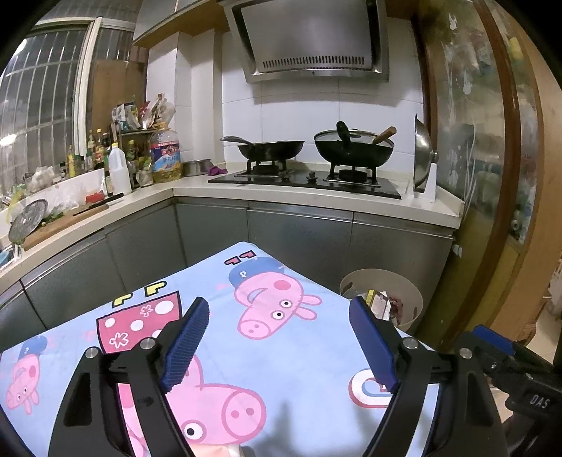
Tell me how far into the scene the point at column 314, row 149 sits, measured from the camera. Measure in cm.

111.6 centimetres

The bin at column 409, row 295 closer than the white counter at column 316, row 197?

yes

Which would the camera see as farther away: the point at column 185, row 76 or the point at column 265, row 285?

the point at column 185, row 76

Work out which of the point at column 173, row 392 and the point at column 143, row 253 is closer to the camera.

the point at column 173, row 392

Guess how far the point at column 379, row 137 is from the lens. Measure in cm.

57.3 centimetres

